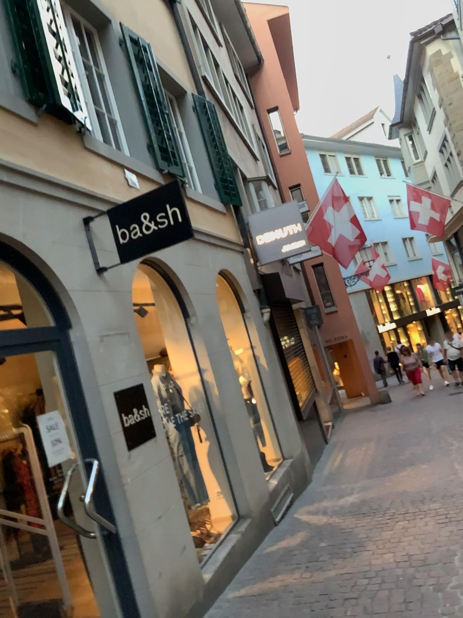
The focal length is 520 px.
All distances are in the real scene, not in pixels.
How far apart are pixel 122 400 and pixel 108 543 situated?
2.91ft

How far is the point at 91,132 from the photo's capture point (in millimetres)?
4258

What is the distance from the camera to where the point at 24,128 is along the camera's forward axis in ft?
11.0

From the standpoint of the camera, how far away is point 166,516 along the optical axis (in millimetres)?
3627

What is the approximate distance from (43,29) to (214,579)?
434 cm

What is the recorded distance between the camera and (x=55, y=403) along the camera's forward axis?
3344 mm

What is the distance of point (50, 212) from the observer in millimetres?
3354

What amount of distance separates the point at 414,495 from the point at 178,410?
2.42 meters

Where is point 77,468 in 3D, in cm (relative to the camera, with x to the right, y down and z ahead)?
(-97, 105, 326)

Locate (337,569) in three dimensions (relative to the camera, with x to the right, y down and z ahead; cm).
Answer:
(79, 197, 380)

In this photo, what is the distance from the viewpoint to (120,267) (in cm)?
399

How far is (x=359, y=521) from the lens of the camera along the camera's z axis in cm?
465

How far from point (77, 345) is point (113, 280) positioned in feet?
2.30

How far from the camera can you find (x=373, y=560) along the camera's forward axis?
3.82 m

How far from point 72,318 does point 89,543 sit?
1.46 m

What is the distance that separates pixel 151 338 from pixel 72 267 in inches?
49.9

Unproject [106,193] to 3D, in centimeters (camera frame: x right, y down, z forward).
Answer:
(-101, -89, 420)

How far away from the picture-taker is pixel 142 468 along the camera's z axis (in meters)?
3.50
